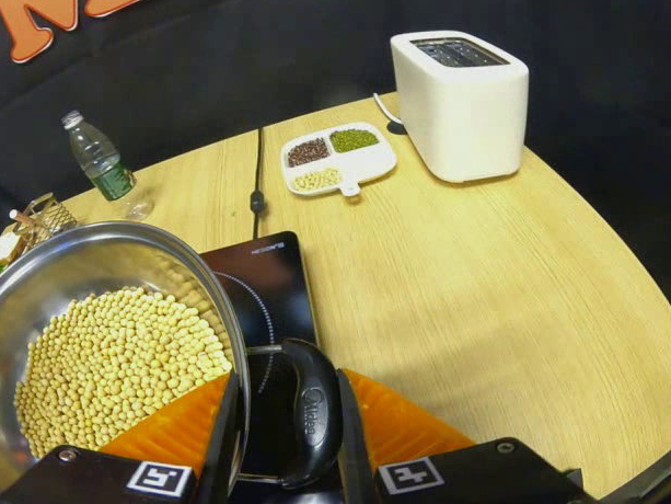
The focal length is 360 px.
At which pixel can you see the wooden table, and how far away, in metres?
[508, 291], 0.286 metres

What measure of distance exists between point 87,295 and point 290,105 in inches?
22.62

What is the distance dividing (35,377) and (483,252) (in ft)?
1.38

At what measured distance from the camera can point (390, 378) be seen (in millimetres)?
260

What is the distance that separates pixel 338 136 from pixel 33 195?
78.0 centimetres

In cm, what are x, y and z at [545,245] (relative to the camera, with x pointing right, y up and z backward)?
(21.1, 0.2, -30.5)

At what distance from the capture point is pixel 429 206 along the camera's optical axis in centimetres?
37.7

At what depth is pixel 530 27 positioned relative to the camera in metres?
0.55

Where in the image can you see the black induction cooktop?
[267, 281]

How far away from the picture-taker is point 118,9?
394 millimetres

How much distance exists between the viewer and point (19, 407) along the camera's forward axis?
17.1cm

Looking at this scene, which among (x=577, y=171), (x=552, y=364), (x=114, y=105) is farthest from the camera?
(x=577, y=171)

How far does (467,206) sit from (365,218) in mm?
116

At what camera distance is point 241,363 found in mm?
141

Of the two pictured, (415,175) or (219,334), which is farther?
(415,175)

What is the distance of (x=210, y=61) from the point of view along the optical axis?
53.8cm

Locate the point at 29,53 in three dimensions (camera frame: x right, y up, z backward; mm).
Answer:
(-596, 446, -380)

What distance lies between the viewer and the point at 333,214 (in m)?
0.41

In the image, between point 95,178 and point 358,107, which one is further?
point 358,107

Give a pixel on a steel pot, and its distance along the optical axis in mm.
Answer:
[76,259], 222 mm

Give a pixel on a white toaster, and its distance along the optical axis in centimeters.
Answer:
(460, 103), 29.1 centimeters
